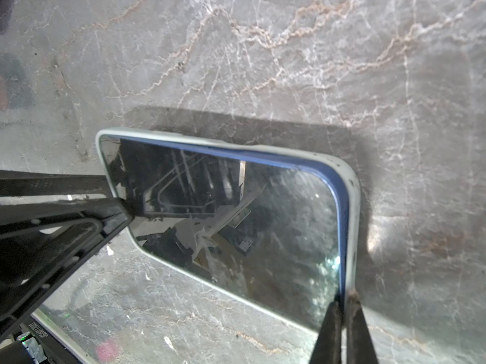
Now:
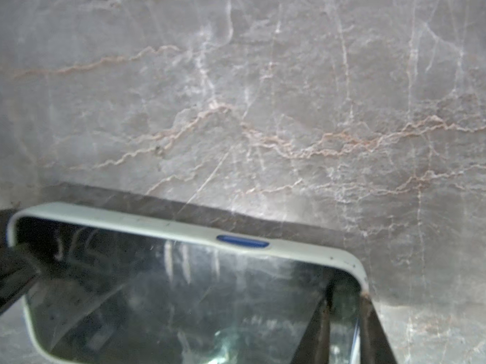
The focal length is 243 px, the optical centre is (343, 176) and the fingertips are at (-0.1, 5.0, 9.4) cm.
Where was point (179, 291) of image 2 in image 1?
[191, 199]
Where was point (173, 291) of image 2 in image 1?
[187, 199]
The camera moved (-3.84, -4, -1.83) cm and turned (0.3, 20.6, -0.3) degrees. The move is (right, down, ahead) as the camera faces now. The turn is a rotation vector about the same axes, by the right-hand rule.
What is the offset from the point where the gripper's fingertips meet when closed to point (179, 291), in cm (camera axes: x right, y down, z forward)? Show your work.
Same point in image 1: (191, 199)
Lens distortion: small
Corrected for the turn = (191, 199) rotated by (-0.3, -20.6, 0.3) degrees = (24, 208)
Parallax in x = 24 - 179 = -155 px
Pixels from centre = 24 - 343 = -319 px
Depth = (focal length × move right - pixels from centre × move ahead) / parallax = (243 × (-3.84) - (-319) × (-1.83)) / (-155) = (-933.12 - 583.77) / (-155) = -1516.89 / (-155) = 9.8 cm
Right of the camera ≈ -6.7 cm
Down from the camera ≈ 4.3 cm
From the fingertips = (right, down, depth) - fingertips = (-6.7, 4.3, 9.8) - (-0.1, 5.0, 9.4) = (-6.6, -0.7, 0.4) cm
Would the fingertips close on that exact spot? no
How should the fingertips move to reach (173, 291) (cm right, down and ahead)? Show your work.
Same point in image 1: (187, 199)
Lens distortion: small
Corrected for the turn = (187, 199) rotated by (-0.3, -20.6, 0.3) degrees = (17, 209)
Parallax in x = 17 - 173 = -156 px
Pixels from centre = 17 - 343 = -326 px
Depth = (focal length × move right - pixels from centre × move ahead) / parallax = (243 × (-3.84) - (-326) × (-1.83)) / (-156) = (-933.12 - 596.58) / (-156) = -1529.7 / (-156) = 9.8 cm
Right of the camera ≈ -6.9 cm
Down from the camera ≈ 4.4 cm
From the fingertips = (right, down, depth) - fingertips = (-6.9, 4.4, 9.8) - (-0.1, 5.0, 9.4) = (-6.8, -0.6, 0.4) cm
Would the fingertips close on that exact spot? no
